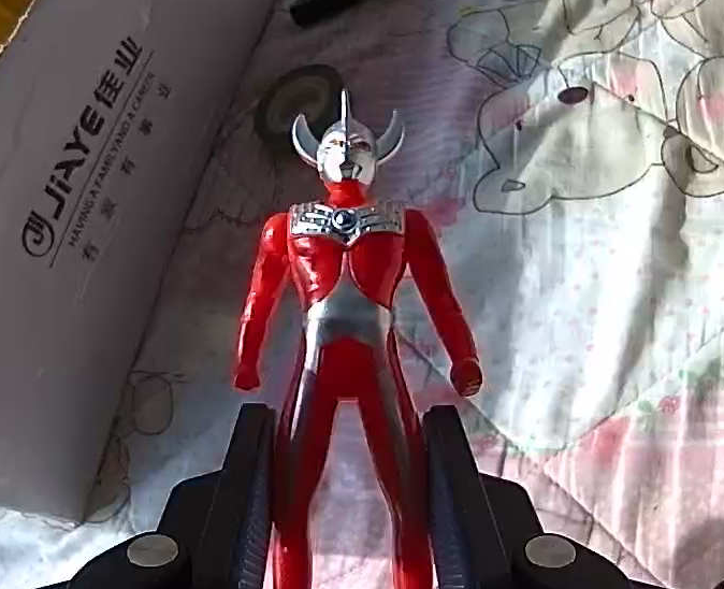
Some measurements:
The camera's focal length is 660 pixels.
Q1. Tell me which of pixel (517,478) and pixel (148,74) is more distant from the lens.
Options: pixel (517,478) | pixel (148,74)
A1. pixel (148,74)

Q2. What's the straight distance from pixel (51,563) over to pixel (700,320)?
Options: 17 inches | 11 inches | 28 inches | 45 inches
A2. 11 inches

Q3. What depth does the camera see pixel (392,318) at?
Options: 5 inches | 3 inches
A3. 5 inches

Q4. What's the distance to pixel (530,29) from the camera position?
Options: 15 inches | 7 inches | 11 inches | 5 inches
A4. 11 inches

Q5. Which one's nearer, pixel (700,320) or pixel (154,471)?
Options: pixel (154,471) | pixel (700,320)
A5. pixel (700,320)

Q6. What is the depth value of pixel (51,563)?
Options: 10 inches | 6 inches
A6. 10 inches

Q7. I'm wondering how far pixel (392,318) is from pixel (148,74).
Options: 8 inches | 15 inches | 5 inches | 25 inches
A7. 8 inches

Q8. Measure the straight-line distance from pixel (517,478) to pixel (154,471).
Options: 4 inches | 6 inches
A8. 6 inches

